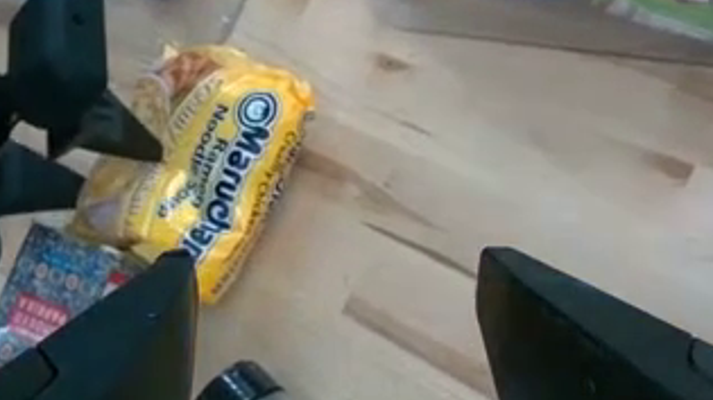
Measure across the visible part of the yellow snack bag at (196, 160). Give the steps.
Real size ≈ 11.4 cm
Endpoints: (146, 259), (248, 60)
Apparent size = √((248 − 146)² + (259 − 60)²) = 224 px
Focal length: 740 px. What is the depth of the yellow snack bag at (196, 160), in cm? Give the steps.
Distance = focal length × real size ÷ apparent size = 740 × 11.4 ÷ 224 = 37.7 cm
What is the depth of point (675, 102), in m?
0.324
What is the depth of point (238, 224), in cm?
35.3
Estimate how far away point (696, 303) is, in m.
0.293
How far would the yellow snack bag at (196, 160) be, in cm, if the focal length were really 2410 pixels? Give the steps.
Distance = focal length × real size ÷ apparent size = 2410 × 11.4 ÷ 224 = 122.7 cm
